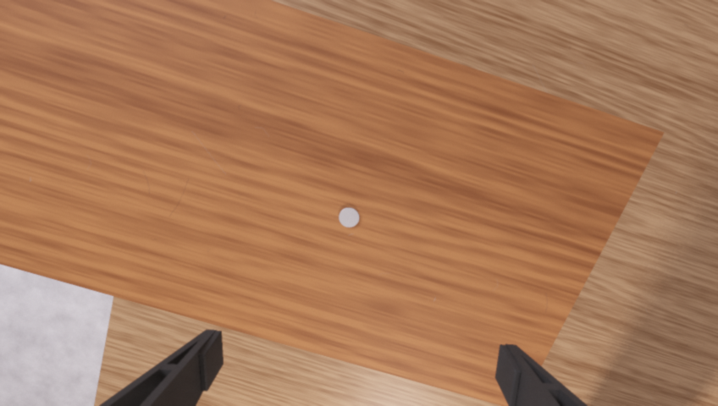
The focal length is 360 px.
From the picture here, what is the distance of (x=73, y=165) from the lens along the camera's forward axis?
0.319 m

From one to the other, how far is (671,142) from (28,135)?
549mm

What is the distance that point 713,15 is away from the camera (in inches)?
10.94

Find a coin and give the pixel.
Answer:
(349,217)

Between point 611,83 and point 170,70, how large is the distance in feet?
1.179

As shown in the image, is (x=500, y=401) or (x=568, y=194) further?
(x=500, y=401)

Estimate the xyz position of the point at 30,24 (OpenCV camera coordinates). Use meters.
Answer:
(-0.264, -0.144, 0.290)

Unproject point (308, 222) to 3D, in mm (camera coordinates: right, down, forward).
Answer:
(-46, 18, 328)

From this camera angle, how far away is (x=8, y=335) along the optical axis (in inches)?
42.75

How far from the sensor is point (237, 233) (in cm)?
33.2

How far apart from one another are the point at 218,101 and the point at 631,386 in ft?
1.575

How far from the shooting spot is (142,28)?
0.289 m

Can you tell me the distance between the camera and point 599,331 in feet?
1.147

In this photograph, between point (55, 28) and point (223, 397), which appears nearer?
point (55, 28)

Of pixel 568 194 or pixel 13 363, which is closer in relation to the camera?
pixel 568 194

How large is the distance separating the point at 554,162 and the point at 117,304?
0.428m

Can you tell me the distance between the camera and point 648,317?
345 mm

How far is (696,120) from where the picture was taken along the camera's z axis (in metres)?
0.298
